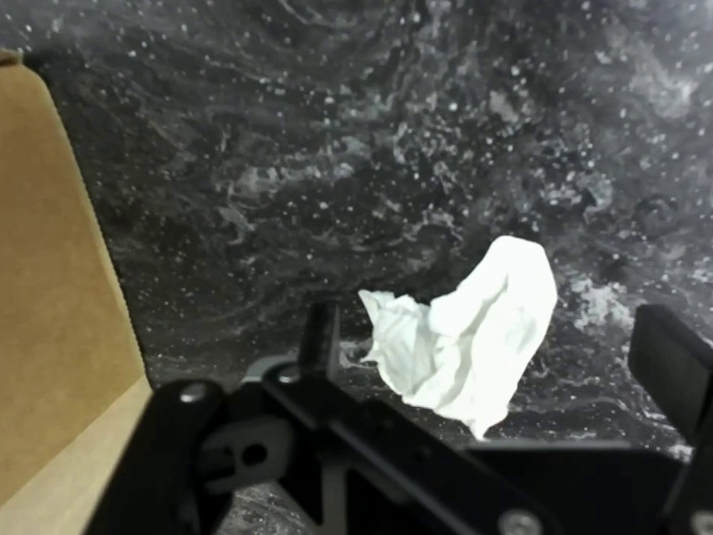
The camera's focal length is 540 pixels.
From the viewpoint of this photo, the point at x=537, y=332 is 17cm away.
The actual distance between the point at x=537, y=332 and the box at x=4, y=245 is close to 16cm.
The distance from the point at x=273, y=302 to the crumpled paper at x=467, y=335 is 8cm.
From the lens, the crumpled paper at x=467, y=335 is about 16cm away.
